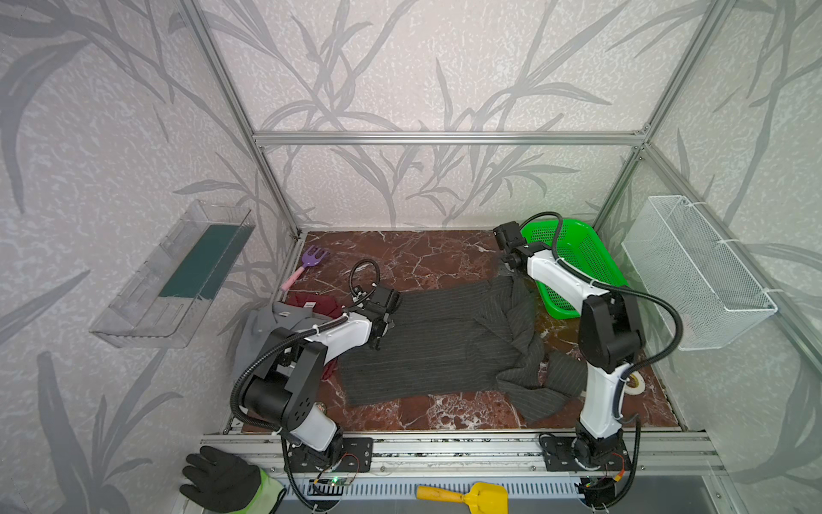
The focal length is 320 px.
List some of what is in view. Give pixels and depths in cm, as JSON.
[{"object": "purple pink toy rake", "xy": [310, 259], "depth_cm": 114.7}]
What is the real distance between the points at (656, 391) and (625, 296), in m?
0.527
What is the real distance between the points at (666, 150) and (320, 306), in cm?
114.1
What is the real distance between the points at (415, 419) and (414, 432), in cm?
3.0
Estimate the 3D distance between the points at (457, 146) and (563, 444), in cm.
88.6
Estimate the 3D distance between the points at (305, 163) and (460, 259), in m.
0.629
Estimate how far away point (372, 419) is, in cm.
81.3
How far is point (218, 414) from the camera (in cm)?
84.9
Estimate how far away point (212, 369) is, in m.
0.829
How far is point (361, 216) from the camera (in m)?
1.250
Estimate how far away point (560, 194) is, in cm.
117.5
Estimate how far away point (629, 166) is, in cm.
103.8
